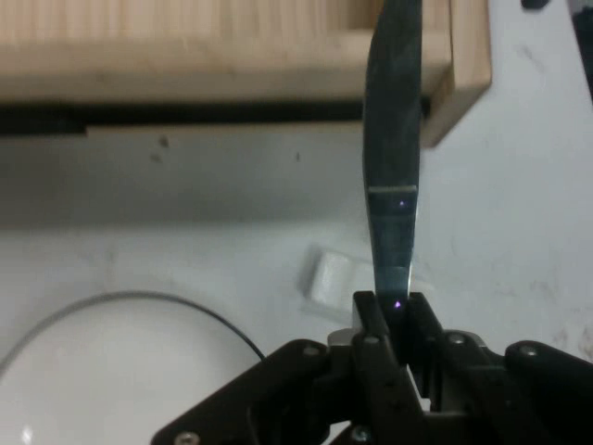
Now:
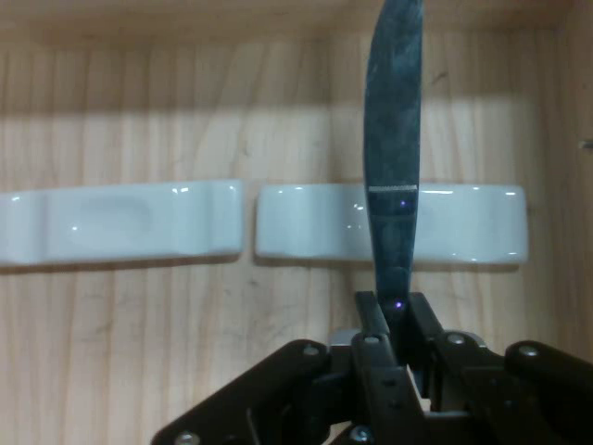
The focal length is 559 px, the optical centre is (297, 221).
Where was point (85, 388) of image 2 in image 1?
out of view
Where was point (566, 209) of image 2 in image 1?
out of view
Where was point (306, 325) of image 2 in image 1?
out of view
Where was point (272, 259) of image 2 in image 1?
out of view
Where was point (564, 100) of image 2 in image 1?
out of view
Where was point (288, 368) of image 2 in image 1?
on the gripper
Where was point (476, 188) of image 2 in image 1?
out of view
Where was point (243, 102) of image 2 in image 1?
out of view
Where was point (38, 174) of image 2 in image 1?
out of view
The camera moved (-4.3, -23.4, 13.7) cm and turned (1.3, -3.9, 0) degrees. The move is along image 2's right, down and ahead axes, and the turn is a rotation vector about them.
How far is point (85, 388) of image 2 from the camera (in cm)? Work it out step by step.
Match in image 1: out of view, so can't triangulate
Estimated depth ≈ 24.7 cm
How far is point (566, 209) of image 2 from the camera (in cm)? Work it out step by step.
Match in image 1: out of view, so can't triangulate
Estimated depth ≈ 24.1 cm
